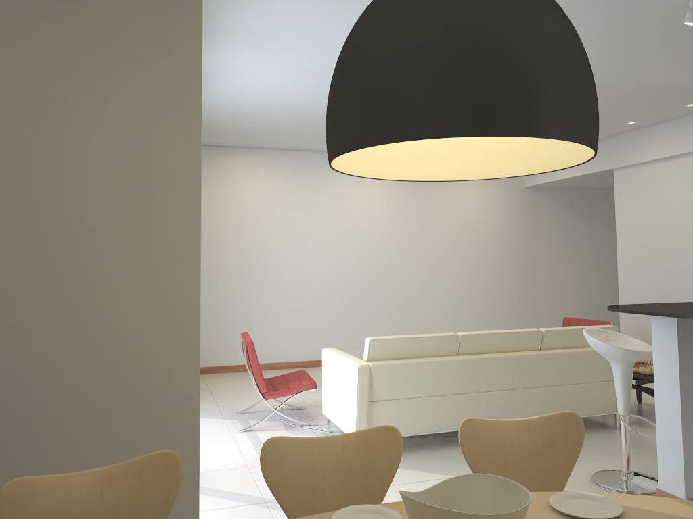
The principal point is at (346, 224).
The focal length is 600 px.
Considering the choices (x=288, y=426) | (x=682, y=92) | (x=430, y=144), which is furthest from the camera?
(x=682, y=92)

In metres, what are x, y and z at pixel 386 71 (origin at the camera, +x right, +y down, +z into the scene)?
(0.07, -0.29, 1.13)

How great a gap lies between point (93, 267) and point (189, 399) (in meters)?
0.70

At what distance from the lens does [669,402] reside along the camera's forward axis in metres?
3.59

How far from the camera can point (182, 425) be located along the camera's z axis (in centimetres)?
259

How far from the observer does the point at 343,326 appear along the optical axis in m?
8.91

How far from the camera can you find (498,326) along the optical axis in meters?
9.73

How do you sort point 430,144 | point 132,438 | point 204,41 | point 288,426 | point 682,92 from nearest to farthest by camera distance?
1. point 430,144
2. point 132,438
3. point 204,41
4. point 288,426
5. point 682,92

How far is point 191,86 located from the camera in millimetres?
2700

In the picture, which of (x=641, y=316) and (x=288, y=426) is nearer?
(x=288, y=426)

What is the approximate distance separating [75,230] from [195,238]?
49cm

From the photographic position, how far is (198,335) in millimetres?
2637

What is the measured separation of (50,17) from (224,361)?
6.45m

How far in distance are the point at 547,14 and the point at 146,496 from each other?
173 cm

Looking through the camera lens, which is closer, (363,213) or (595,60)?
(595,60)

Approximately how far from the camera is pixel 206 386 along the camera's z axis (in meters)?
7.37

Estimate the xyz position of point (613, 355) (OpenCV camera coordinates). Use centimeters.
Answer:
(175, 86, 393)

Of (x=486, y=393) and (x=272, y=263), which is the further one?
(x=272, y=263)

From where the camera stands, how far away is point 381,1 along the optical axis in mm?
1224

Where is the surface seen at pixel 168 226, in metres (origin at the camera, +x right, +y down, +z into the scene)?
(-0.78, 0.01, 2.63)

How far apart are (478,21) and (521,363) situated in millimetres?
4270

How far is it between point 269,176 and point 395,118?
7.72m

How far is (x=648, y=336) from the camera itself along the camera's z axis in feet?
25.1
